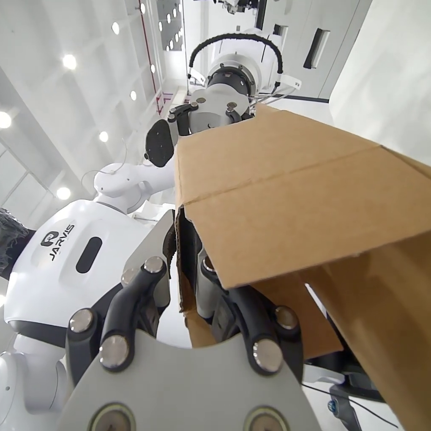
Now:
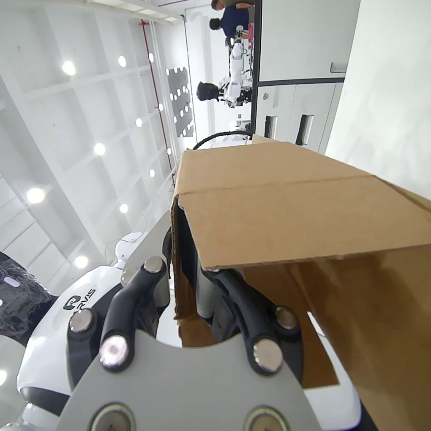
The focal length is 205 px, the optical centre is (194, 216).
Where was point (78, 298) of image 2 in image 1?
[56, 234]
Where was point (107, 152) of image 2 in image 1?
[79, 66]
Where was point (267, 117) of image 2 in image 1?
[276, 26]
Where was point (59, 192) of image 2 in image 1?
[28, 116]
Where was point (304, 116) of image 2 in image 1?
[319, 30]
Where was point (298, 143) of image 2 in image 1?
[306, 68]
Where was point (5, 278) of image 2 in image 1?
out of view
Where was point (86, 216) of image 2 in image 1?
[63, 143]
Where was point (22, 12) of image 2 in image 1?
out of view
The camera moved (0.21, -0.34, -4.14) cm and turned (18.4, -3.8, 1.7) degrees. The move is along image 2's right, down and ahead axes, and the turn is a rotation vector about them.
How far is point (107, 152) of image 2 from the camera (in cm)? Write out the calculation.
Match in image 1: (79, 66)
Lens distortion: too large to triangulate
Depth ≈ 479.2 cm
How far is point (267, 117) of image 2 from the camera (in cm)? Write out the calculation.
Match in image 1: (276, 26)
Lens distortion: too large to triangulate
Depth ≈ 78.0 cm
